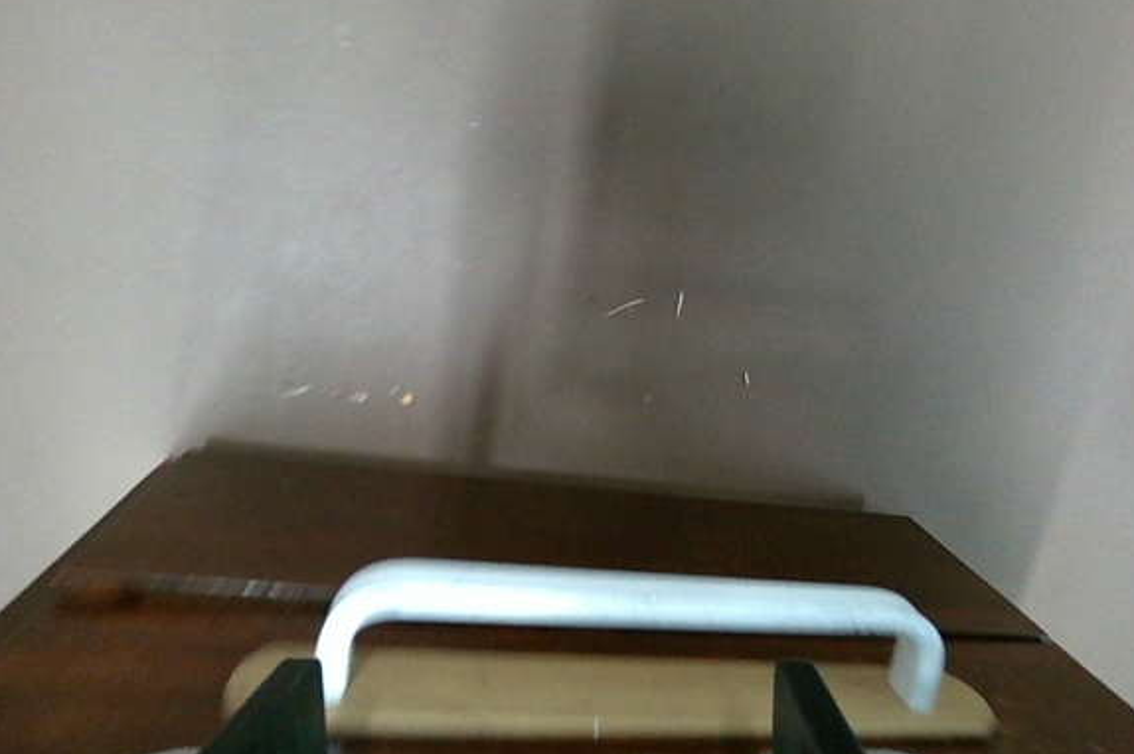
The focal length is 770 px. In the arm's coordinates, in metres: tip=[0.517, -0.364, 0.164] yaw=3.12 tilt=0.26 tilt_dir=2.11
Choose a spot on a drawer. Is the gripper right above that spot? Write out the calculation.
Drawer: at (544, 701)
Going straight down, the gripper lands at: (539, 594)
Gap right in the picture ≈ 0.000 m
Gap up in the picture ≈ -0.025 m
Picture right, in the arm's axes = (cos(yaw), sin(yaw)) = (cos(3.12), sin(3.12)) = (-1.000, 0.022)
Picture up, in the arm's axes = (-sin(yaw), cos(yaw)) = (-0.022, -1.000)
Move = gap right × picture right + gap up × picture up = 0.000 × (-1.000, 0.022) + (-0.025) × (-0.022, -1.000) = (0.001, 0.025) m
New position = tip + move = (0.517, -0.364) + (0.001, 0.025) = (0.518, -0.339) m
Distance to move = √(0.001² + 0.025²) = 0.025 m
Lined up (within 0.02 m)? 0.025 ≥ 0.02, so no
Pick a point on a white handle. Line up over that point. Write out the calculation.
White handle: at (633, 601)
Going straight down, the gripper lands at: (539, 594)
Gap right in the picture ≈ 0.025 m
Gap up in the picture ≈ -0.004 m
Picture right, in the arm's axes = (cos(yaw), sin(yaw)) = (cos(3.12), sin(3.12)) = (-1.000, 0.022)
Picture up, in the arm's axes = (-sin(yaw), cos(yaw)) = (-0.022, -1.000)
Move = gap right × picture right + gap up × picture up = 0.025 × (-1.000, 0.022) + (-0.004) × (-0.022, -1.000) = (-0.025, 0.005) m
New position = tip + move = (0.517, -0.364) + (-0.025, 0.005) = (0.492, -0.359) m
Distance to move = √((-0.025)² + 0.005²) = 0.025 m
Lined up before moving (within 0.02 m)? 0.025 ≥ 0.02, so no
